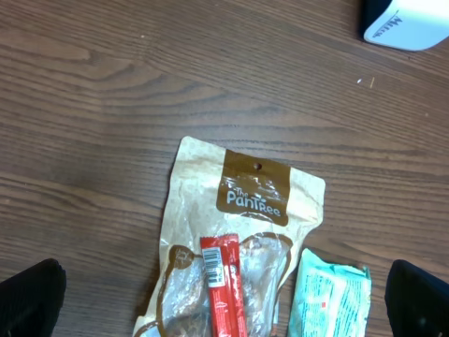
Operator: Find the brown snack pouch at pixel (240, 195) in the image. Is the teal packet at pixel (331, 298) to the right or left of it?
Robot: Right
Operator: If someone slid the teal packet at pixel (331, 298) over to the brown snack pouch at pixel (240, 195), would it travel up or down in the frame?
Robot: Up
